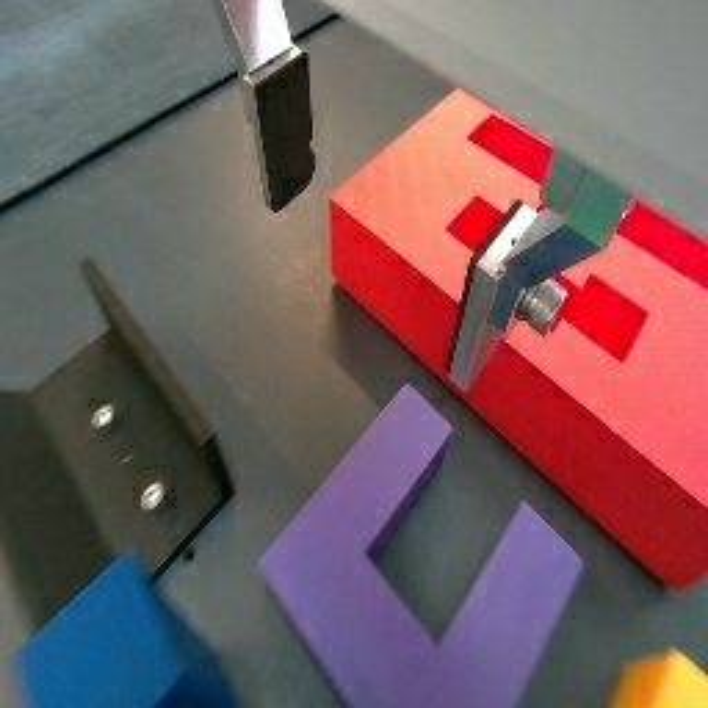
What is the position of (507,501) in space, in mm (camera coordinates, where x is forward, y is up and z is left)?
(227, -59, -85)

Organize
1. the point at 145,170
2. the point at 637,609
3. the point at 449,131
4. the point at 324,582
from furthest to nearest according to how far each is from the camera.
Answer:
the point at 145,170, the point at 449,131, the point at 637,609, the point at 324,582

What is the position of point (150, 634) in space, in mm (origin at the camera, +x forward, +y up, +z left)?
(105, -52, 48)

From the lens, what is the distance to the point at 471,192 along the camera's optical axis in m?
0.261

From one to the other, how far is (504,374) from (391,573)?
93 millimetres

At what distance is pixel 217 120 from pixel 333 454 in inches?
10.84

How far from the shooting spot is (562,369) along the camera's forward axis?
200mm

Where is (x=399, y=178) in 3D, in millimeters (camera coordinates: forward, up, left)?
(267, 81, -33)

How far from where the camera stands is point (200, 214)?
1.084 ft

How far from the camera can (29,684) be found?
0.100m

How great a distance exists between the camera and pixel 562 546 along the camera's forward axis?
18.6 cm

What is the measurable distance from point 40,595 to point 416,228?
218 millimetres

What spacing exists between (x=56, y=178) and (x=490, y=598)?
38.6 centimetres

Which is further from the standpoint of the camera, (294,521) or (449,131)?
(449,131)

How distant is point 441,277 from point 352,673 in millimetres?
145

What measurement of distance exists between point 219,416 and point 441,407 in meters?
0.129

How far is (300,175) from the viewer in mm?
167

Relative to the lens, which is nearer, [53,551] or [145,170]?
[53,551]

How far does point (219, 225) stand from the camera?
32.5cm

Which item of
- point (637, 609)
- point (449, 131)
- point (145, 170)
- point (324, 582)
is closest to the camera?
point (324, 582)

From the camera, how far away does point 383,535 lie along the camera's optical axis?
199 millimetres

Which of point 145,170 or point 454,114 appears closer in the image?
point 454,114

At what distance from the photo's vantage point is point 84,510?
8.37 inches
